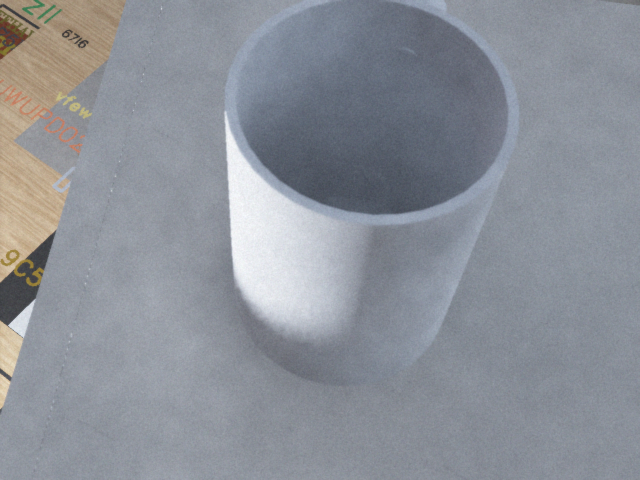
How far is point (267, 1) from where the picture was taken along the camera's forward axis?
0.414 meters

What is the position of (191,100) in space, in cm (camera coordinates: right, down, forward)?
(-5.4, -5.9, 38.3)

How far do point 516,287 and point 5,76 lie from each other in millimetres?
731

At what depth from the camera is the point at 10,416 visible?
12.20 inches

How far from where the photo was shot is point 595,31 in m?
0.417

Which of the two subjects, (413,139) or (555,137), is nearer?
(413,139)

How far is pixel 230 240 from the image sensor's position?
0.350 metres

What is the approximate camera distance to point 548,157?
1.243ft

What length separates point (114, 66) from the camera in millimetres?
389

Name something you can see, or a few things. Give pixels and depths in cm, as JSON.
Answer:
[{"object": "mug", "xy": [363, 148], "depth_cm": 32.9}]

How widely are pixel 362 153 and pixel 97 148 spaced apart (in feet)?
0.367

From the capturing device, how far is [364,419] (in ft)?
1.040

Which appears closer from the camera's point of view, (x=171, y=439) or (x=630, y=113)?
(x=171, y=439)

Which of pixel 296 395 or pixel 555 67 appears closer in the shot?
pixel 296 395

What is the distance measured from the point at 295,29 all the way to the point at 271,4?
15.4 cm

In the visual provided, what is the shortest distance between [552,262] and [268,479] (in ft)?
0.455

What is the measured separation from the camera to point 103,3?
0.989 meters

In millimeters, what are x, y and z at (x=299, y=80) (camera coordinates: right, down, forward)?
(-7, -51, 289)
